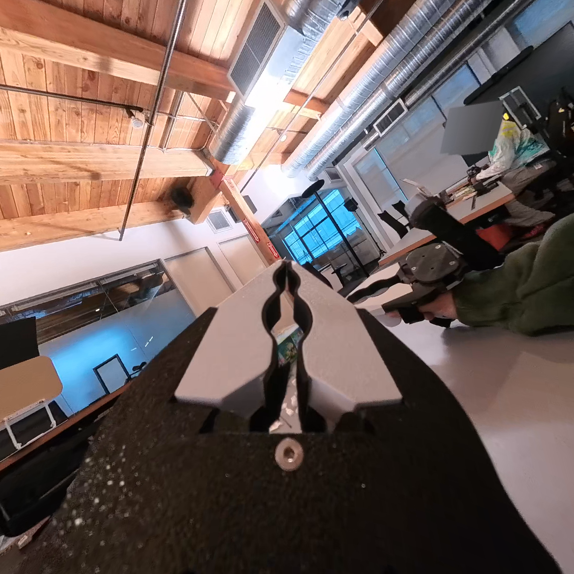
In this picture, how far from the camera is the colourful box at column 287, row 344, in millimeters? 641mm.
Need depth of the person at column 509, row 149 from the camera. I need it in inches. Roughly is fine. 78in.
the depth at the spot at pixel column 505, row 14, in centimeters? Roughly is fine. 375cm.
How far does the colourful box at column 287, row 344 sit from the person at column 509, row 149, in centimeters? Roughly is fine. 262cm.
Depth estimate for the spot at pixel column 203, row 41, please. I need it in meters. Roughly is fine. 2.49m.
